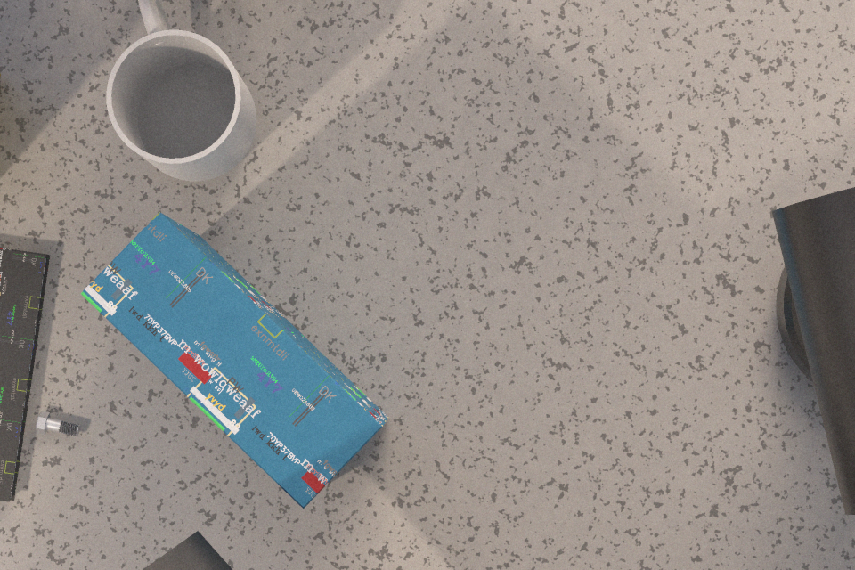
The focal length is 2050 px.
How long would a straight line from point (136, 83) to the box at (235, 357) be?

That's roughly 0.24 meters.

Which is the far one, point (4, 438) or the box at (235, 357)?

Probably point (4, 438).

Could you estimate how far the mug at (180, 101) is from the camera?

1.29 meters.

